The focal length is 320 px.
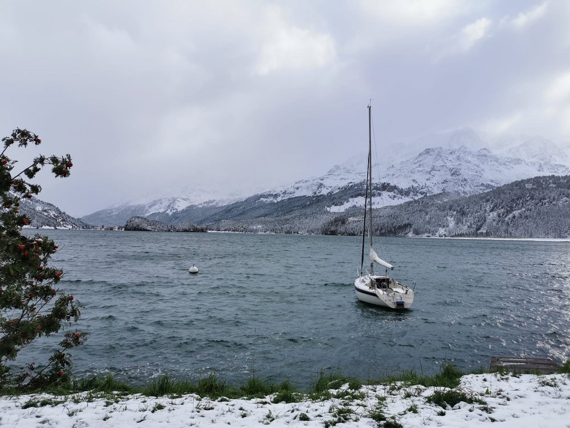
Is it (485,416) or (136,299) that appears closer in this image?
(485,416)

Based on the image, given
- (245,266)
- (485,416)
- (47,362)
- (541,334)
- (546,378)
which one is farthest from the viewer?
(245,266)

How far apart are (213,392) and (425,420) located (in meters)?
6.61

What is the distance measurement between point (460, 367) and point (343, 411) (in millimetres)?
10511

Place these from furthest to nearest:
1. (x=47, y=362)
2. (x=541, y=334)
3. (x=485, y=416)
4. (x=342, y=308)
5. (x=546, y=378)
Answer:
(x=342, y=308) → (x=541, y=334) → (x=47, y=362) → (x=546, y=378) → (x=485, y=416)

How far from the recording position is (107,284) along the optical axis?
3678cm

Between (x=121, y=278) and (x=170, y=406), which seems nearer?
(x=170, y=406)

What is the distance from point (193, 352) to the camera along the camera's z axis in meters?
17.3

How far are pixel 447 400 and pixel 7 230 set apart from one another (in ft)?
41.8

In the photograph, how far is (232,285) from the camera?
38.4 metres

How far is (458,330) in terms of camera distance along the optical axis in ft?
72.9

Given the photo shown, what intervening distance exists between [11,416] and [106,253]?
253ft

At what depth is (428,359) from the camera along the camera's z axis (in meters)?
17.1

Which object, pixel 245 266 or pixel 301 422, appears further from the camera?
pixel 245 266

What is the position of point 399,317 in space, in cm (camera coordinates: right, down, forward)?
(941, 847, 2583)

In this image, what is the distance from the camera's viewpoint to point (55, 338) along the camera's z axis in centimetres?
1897

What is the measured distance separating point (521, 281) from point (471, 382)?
4365 cm

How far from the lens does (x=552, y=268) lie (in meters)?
61.8

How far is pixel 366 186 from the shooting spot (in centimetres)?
4206

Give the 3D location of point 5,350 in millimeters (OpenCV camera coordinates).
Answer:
(-7416, 3629, 8383)

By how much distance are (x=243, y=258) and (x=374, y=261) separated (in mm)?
42381

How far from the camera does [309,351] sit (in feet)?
58.1

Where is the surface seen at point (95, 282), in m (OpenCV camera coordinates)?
(-22.93, 8.24, 38.16)
